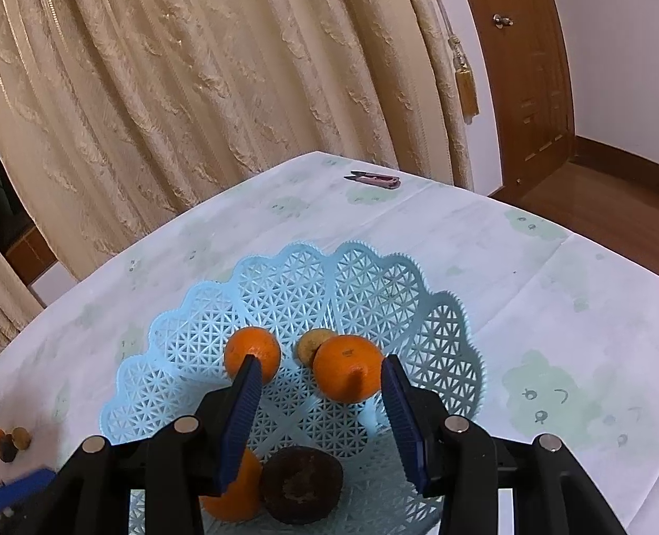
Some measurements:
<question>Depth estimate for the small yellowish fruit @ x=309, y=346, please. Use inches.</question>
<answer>approximately 7.5 in</answer>
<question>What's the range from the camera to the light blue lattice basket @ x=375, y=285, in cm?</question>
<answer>approximately 19.5 cm</answer>
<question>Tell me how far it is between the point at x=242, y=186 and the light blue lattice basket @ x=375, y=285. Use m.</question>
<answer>approximately 0.427 m</answer>
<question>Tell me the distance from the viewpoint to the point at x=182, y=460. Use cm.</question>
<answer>approximately 5.9 cm</answer>
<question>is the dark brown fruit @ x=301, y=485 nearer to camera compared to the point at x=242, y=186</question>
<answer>yes</answer>
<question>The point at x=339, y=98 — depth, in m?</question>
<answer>approximately 0.772 m</answer>
